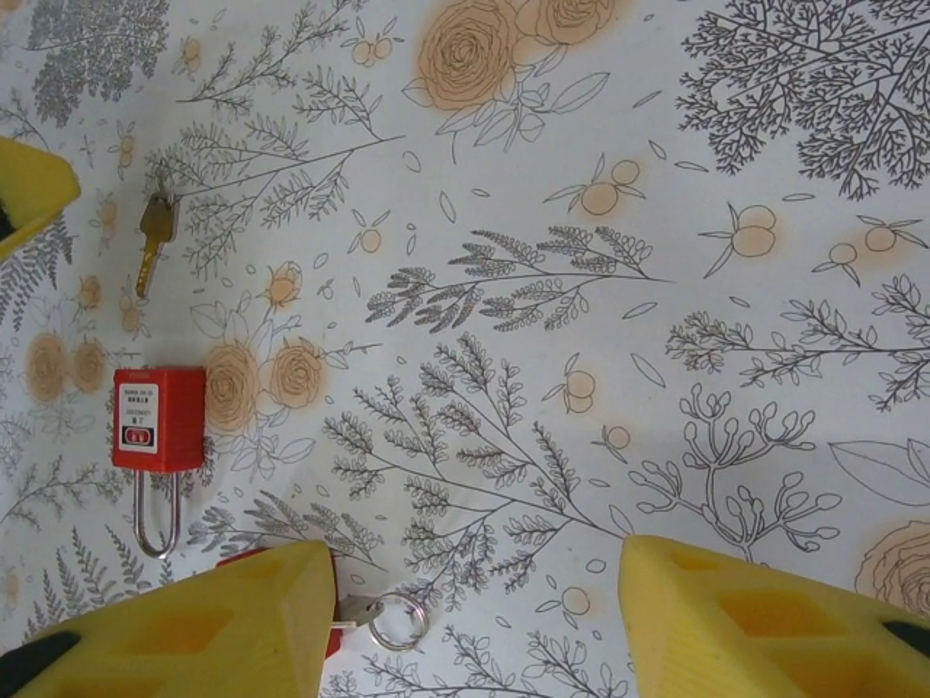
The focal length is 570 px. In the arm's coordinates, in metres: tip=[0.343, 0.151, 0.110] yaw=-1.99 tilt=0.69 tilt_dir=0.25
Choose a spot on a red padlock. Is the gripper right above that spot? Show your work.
Red padlock: at (157, 419)
Where the gripper would land: (612, 483)
Error right in the picture ≈ -0.191 m
Error up in the picture ≈ 0.021 m
Picture right, in the arm's axes = (cos(yaw), sin(yaw)) = (cos(-1.99), sin(-1.99)) = (-0.407, -0.913)
Picture up, in the arm's axes = (-sin(yaw), cos(yaw)) = (0.913, -0.407)
Move = error right · picture right + error up · picture up = -0.191 · (-0.407, -0.913) + 0.021 · (0.913, -0.407) = (0.097, 0.166) m
Target = tip + move = (0.343, 0.151) + (0.097, 0.166) = (0.440, 0.317) m
Distance to move = √(0.097² + 0.166²) = 0.192 m
Lined up (within 0.02 m)? 0.192 ≥ 0.02, so no
